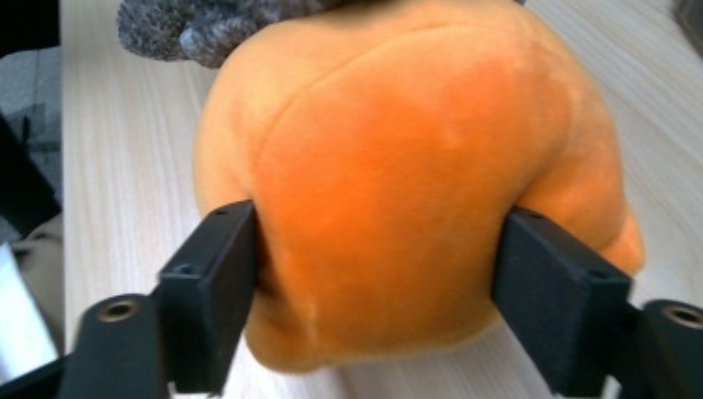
Find the distance between the plush at <405, 143> and the camera. Report lengths in mm. Number only. 77
Find the depth of point <365, 273>. Report lengths in mm. Number only. 82
In this image, which is closer: point <467, 354> or the cloth at <245, 2>? cloth at <245, 2>
How big is the depth gap between point <94, 260> and point <335, 256>? Report lengths in mm. Number only. 107
How far away does point <568, 113> sit from the point where this was shot? Report lengths in mm. Number only. 85
I need the actual distance from the cloth at <245, 2> to point <361, 371>, not the on-screen one. Report lengths in mm. Number only. 133
Does the gap between the lens and point <361, 371> exceed 100 mm? (Y/N) Y
